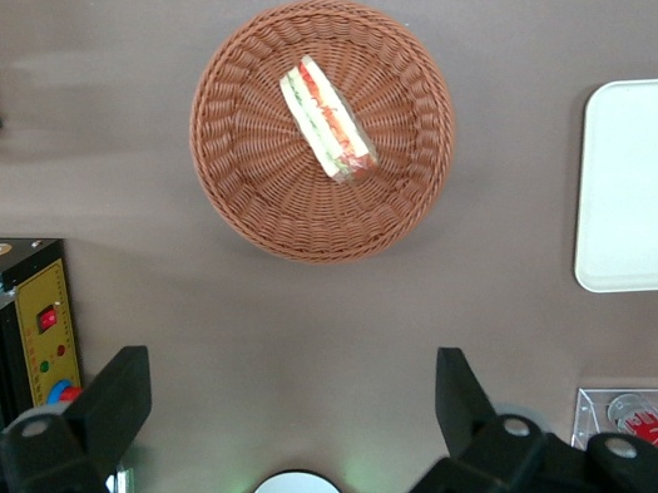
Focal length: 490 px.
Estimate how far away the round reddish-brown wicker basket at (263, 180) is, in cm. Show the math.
Actual size ≈ 29.1 cm
Edge pixels: (191, 131), (453, 131)
Size in the image = 453 − 191 = 262 px
Distance = focal length × actual size / size in the image = 490 × 29.1 / 262 = 54.4 cm
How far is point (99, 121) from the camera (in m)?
0.598
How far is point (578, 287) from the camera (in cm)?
63.4
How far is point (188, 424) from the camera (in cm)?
70.1
